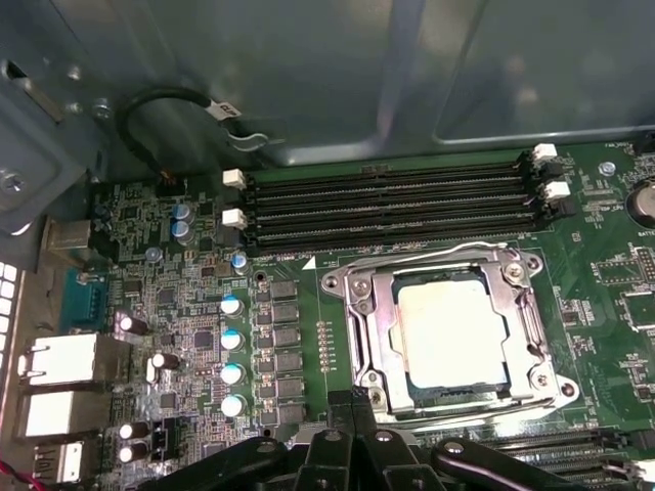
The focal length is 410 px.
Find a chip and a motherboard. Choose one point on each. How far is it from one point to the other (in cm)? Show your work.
Chip: pixel (285, 312), depth ≈ 17.5 cm
Motherboard: pixel (249, 288), depth ≈ 18.5 cm
Gap in the image plane ≈ 1.9 cm
Depth gap = 18.5 − 17.5 = 1.0 cm
Total distance = √(gap in the image plane² + depth gap²) = √(1.9² + 1.0²) = 2.1 cm
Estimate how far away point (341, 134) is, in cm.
19.3
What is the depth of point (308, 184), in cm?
20.0
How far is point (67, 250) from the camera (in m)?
0.166
